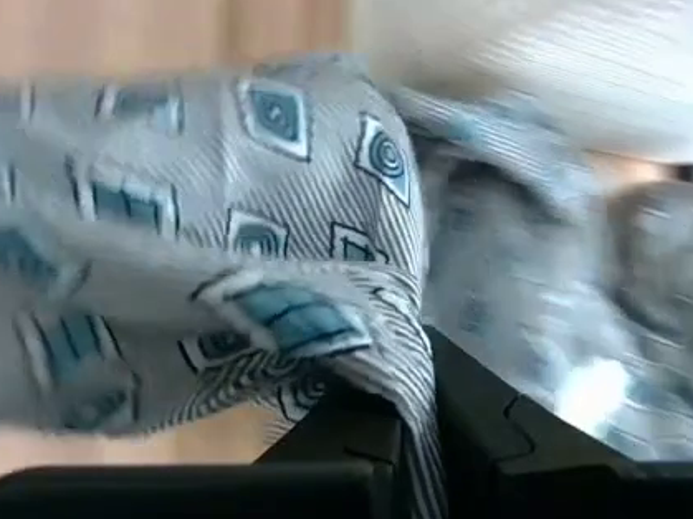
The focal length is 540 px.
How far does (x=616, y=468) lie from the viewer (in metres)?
0.037

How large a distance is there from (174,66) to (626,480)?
27.0 cm

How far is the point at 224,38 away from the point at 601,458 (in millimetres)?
268

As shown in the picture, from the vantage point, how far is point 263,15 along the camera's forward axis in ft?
0.923

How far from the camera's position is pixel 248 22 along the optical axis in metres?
0.278

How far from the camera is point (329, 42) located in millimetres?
296

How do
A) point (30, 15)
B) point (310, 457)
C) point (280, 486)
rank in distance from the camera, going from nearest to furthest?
point (280, 486), point (310, 457), point (30, 15)

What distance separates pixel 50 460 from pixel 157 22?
0.670 ft

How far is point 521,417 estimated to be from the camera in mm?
67

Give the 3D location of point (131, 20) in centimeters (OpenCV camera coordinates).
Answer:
(-9.9, -11.0, 25.3)

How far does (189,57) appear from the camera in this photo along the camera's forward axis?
265 millimetres

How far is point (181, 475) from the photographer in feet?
0.115

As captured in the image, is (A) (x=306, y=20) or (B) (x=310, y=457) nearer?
(B) (x=310, y=457)

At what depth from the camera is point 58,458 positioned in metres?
0.236

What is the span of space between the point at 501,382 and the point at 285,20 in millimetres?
259

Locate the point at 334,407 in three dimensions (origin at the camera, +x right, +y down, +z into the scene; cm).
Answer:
(-0.1, 1.9, 7.1)

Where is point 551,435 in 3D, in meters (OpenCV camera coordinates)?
(0.024, 0.021, 0.062)

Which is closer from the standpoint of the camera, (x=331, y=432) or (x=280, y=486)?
(x=280, y=486)

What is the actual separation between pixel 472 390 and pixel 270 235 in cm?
5.1

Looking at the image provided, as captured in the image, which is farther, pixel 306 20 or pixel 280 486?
pixel 306 20

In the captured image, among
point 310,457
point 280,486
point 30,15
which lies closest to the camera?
point 280,486

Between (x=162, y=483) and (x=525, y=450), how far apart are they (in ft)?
0.133

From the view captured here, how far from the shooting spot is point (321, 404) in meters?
0.072
